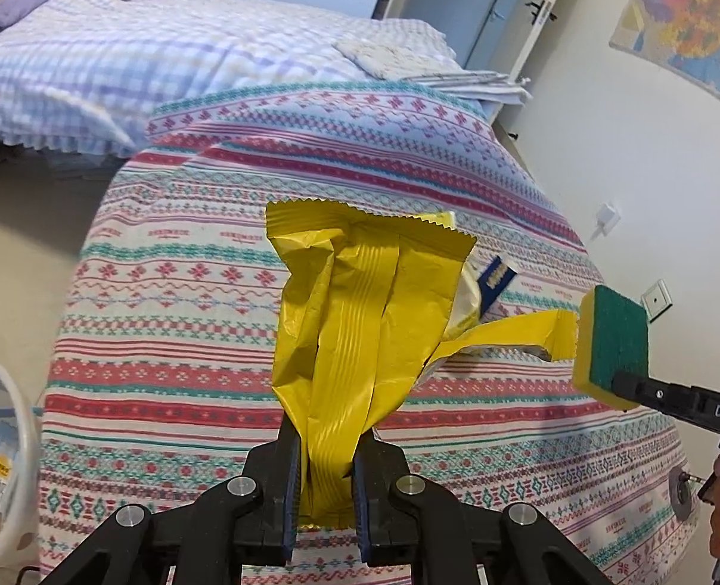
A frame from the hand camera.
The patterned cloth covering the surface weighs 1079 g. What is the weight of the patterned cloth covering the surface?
The patterned cloth weighs 1079 g.
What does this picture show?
A black gripper holds a crumpled yellow packet above a surface covered with a colourful patterned cloth, with a second gripper holding a sponge at the right and a bed behind.
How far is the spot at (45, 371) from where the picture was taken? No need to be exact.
roughly 44 cm
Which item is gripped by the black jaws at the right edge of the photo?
A green and yellow sponge is held in those jaws.
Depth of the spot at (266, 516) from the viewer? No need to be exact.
roughly 7 cm
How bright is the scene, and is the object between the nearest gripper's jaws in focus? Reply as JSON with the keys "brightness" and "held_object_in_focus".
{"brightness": "bright", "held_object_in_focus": true}
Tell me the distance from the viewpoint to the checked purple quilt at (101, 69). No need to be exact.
roughly 40 cm
